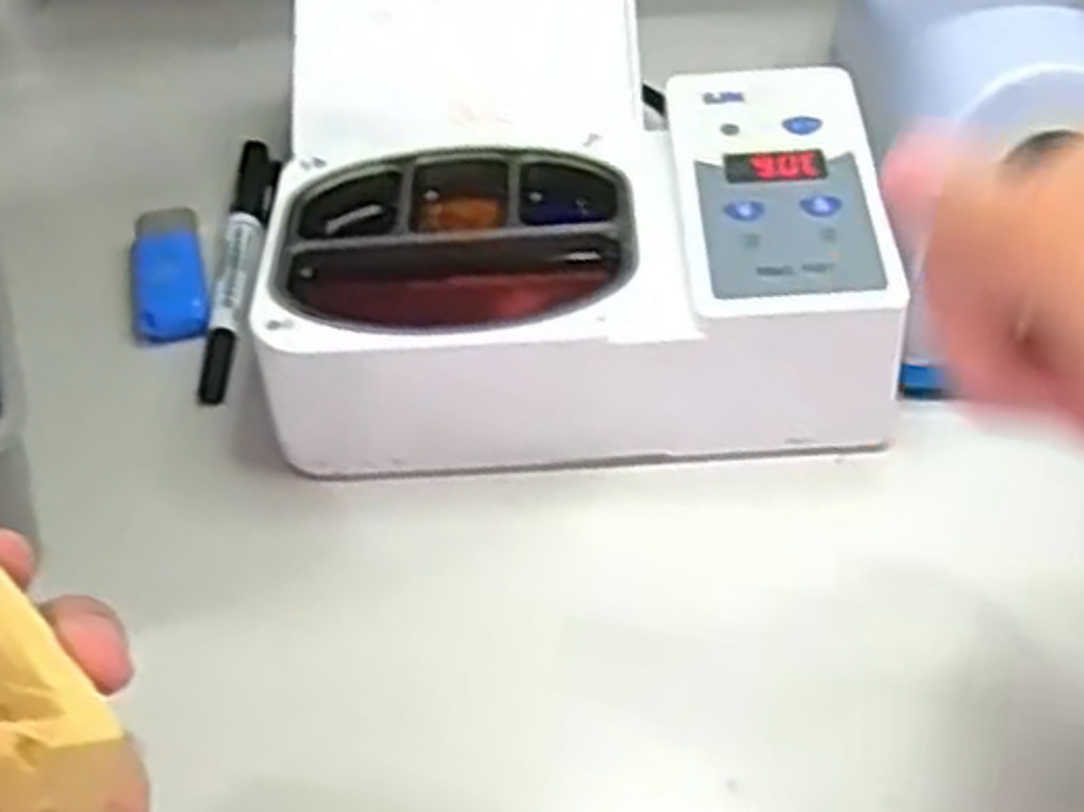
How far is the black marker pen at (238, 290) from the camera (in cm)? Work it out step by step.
Edge pixels: (265, 143), (205, 405)
Real size across the line of sight ≈ 9.6 cm
Size in pixels = √((265 - 205)² + (405 - 143)²) = 269 px
Focal length ≈ 1390 px
Depth = focal length × real size / size in pixels = 1390 × 9.6 / 269 = 49.6 cm
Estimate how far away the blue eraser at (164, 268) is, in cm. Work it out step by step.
Edge pixels: (165, 209), (173, 343)
Real size across the line of sight ≈ 4.7 cm
Size in pixels = √((173 - 165)² + (343 - 209)²) = 134 px
Depth = focal length × real size / size in pixels = 1390 × 4.7 / 134 = 48.8 cm
